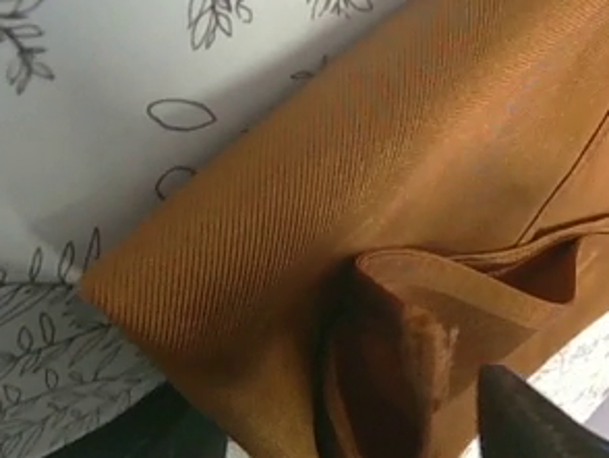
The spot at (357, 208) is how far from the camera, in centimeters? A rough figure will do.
12 centimeters, roughly.
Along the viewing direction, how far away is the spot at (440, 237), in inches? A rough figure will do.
I'd estimate 6 inches.
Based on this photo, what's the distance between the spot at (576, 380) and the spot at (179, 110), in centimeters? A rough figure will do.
Looks like 44 centimeters.
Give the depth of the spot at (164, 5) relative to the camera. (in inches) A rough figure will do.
About 4 inches from the camera.
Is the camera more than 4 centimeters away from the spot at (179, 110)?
yes
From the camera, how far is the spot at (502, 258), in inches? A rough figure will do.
Looks like 8 inches.
